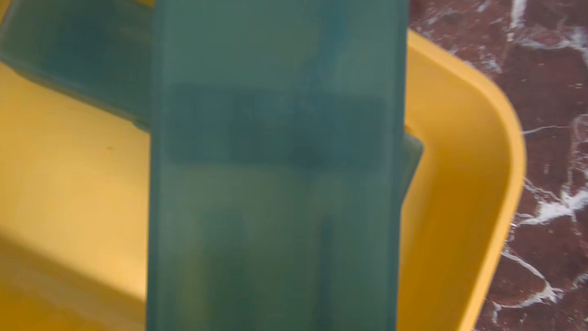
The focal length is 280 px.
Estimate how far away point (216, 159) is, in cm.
7.4
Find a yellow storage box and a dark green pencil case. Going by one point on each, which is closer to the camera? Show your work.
Yellow storage box: at (479, 189), depth ≈ 16.6 cm
Dark green pencil case: at (275, 163), depth ≈ 7.5 cm
Compare the depths: 7.5 < 16.6
Closer to the camera: dark green pencil case
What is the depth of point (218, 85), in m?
0.075
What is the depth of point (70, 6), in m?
0.172
